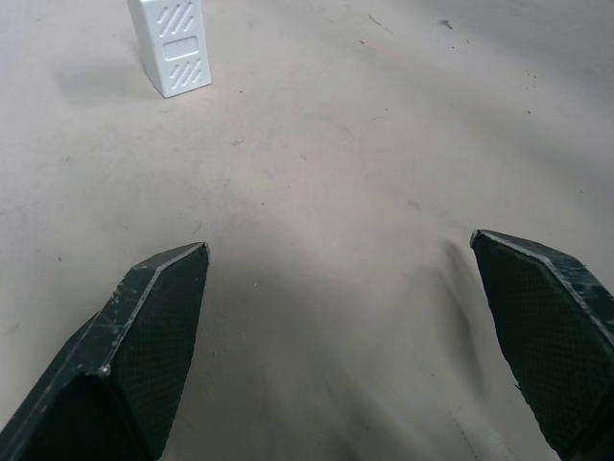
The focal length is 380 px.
Q1. Work out how far the point at column 224, row 60 is from the camera's viewpoint.
A1. ~16.5 cm.

Q2. Work out how far the point at column 308, row 109 is from the camera's viewpoint.
A2. ~14.9 cm.

Q3. Work out how far the coupler at column 171, row 49 is from the camera's viewpoint.
A3. ~13.7 cm.

